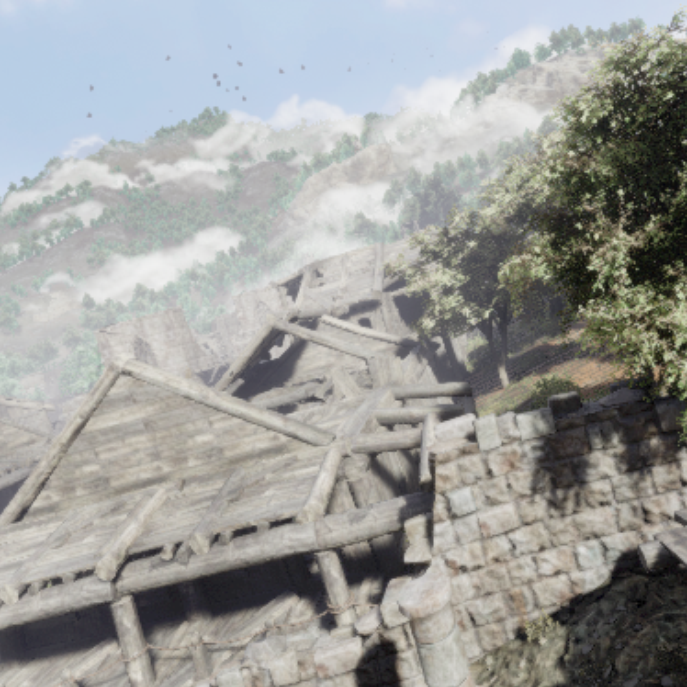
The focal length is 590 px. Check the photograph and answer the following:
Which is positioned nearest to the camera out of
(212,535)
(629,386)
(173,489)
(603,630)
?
(603,630)

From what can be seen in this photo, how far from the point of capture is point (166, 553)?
12582 mm

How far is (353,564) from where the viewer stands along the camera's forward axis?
13744 mm

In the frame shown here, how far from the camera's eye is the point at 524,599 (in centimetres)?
875

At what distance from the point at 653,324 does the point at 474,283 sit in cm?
1768

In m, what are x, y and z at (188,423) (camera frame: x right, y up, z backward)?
(-3.44, -1.79, -14.61)

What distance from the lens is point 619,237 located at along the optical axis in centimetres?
715

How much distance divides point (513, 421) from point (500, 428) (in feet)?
0.72

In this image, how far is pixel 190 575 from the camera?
40.5 feet

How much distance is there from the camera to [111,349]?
47.1m

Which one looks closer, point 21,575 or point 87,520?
point 21,575

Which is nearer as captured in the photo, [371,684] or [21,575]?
[371,684]

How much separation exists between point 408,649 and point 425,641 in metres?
3.18

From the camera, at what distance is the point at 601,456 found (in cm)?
829

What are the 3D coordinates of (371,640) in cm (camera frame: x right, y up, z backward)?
(52, -442, -926)

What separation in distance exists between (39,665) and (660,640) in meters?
14.1

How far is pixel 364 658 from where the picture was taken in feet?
30.5

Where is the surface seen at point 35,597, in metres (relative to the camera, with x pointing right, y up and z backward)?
(-5.89, -4.95, -13.25)

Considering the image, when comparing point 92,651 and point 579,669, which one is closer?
point 579,669

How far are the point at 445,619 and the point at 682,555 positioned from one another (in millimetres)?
2559

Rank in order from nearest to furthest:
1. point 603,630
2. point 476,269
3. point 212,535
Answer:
point 603,630
point 212,535
point 476,269

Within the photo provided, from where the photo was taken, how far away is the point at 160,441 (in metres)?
14.9

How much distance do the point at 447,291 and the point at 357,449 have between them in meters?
11.9
